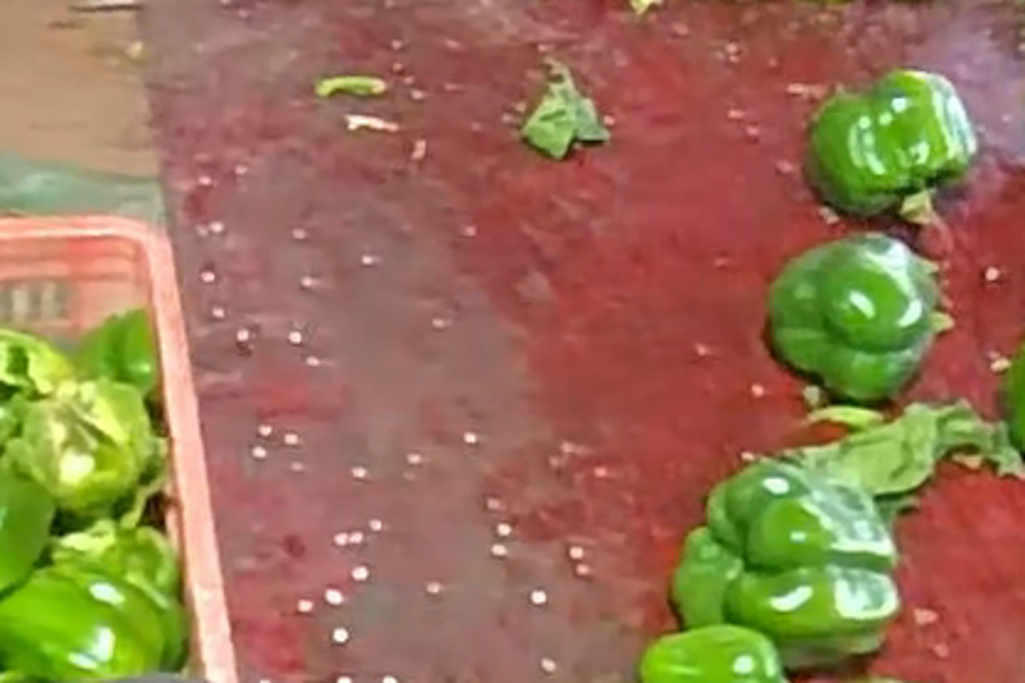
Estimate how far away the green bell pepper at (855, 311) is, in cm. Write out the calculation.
Edge pixels: (765, 321), (947, 321)
True span ≈ 9.1 cm
Span in the image = 947 − 765 = 182 px
Focal length ≈ 1550 px
Distance = focal length × true span ÷ span in the image = 1550 × 9.1 ÷ 182 = 77.5 cm
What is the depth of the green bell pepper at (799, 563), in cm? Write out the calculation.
Edge pixels: (669, 590), (899, 589)
True span ≈ 9.3 cm
Span in the image = √((899 − 669)² + (590 − 589)²) = 230 px
Distance = focal length × true span ÷ span in the image = 1550 × 9.3 ÷ 230 = 62.7 cm
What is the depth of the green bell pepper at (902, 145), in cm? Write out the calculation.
Edge pixels: (805, 145), (977, 145)
True span ≈ 9.9 cm
Span in the image = 977 − 805 = 172 px
Distance = focal length × true span ÷ span in the image = 1550 × 9.9 ÷ 172 = 89.2 cm
